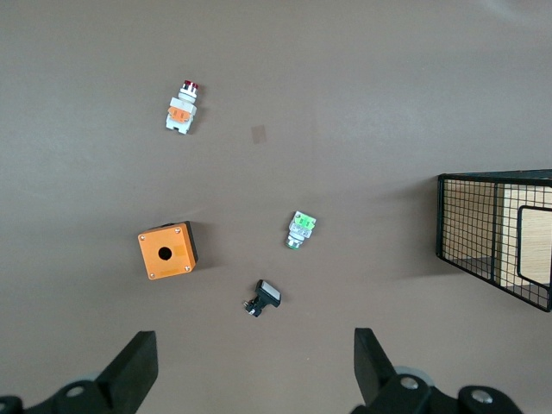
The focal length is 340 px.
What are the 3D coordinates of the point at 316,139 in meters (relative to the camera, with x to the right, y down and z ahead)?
(0.067, -0.126, 0.588)

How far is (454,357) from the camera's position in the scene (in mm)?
662

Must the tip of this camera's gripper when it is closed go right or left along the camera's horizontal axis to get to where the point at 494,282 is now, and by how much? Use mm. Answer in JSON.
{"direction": "right", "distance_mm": 322}

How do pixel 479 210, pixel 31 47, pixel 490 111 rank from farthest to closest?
pixel 490 111 > pixel 31 47 > pixel 479 210

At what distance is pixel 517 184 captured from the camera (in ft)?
1.382

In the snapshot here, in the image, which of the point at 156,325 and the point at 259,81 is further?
the point at 156,325

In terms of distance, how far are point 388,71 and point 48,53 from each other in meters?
0.569

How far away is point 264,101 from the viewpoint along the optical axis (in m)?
0.574

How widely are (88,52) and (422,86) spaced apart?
571 millimetres

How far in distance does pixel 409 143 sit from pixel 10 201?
27.72 inches

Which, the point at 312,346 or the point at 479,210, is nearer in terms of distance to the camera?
the point at 479,210

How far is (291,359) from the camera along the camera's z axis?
0.641 meters

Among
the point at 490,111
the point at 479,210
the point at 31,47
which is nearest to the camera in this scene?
the point at 479,210

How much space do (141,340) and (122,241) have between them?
504mm

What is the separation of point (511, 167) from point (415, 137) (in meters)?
0.197

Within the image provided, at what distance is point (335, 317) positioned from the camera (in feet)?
2.083

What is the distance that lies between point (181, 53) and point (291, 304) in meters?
0.480

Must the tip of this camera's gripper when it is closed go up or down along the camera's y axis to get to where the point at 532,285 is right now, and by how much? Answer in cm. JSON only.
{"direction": "down", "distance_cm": 3.7}

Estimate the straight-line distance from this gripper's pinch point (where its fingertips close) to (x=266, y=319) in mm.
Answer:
484

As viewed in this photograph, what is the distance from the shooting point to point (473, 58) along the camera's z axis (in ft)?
1.923

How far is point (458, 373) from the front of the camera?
2.190 ft

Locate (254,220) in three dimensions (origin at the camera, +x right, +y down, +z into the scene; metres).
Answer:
(-0.044, 0.017, 0.601)

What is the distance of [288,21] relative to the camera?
0.559 meters

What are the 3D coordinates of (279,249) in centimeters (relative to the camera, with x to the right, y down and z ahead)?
(0.1, 7.1, 61.0)

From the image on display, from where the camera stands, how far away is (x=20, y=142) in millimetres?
558

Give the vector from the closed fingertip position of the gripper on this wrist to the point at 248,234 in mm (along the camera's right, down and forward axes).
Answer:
(-43, -20, 439)

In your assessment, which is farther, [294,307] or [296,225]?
[294,307]
